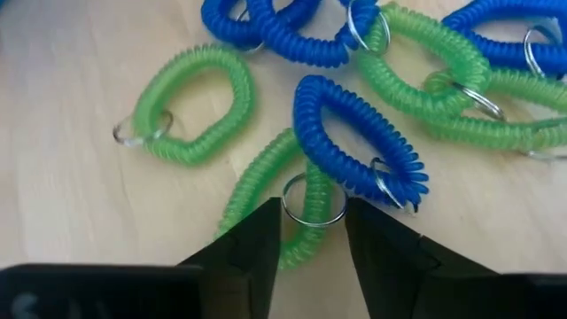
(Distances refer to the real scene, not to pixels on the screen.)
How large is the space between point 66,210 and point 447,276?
119mm

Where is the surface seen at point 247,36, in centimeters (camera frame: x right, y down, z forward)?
(-1.4, -4.7, 10.6)

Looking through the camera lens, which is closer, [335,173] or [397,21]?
[335,173]

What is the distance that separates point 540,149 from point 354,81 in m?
0.065

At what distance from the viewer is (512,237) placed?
3.50 inches

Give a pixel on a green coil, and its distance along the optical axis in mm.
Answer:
(258, 190), 93 mm

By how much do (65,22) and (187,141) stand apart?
78mm

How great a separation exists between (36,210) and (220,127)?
0.073 meters

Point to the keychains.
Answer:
(354, 98)

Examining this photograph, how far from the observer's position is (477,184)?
93 mm

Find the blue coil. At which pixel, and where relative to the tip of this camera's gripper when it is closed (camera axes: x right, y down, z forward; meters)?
[354,143], offset (0.013, -0.025, -0.015)

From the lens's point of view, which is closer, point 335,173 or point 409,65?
point 335,173

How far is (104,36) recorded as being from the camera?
0.118 metres

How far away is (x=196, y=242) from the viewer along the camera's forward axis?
0.096m

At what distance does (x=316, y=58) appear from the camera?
0.098 m

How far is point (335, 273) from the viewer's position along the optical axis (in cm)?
8.7

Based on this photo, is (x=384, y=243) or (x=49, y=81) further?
(x=49, y=81)

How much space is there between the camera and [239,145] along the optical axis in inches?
3.95

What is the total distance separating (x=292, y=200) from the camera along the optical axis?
94mm

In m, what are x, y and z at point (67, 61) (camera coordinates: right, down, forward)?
(-0.089, -0.041, 0.115)
